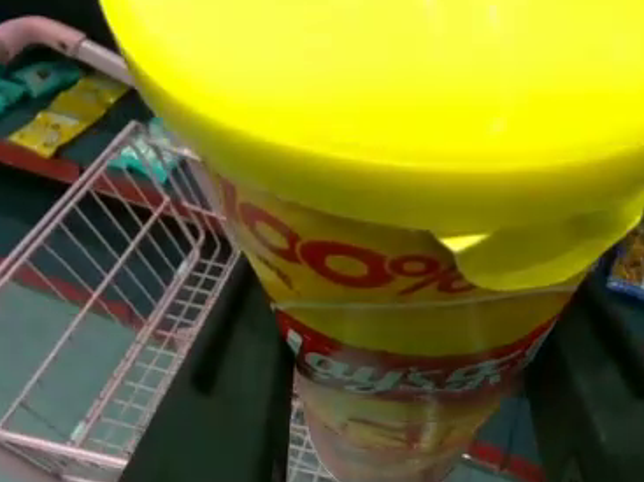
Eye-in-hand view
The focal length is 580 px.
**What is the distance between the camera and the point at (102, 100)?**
1.155 m

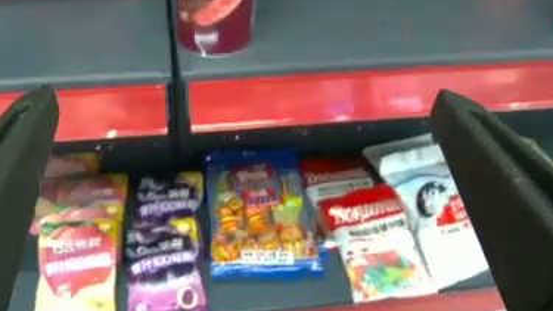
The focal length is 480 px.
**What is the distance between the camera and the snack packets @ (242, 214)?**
0.754 m

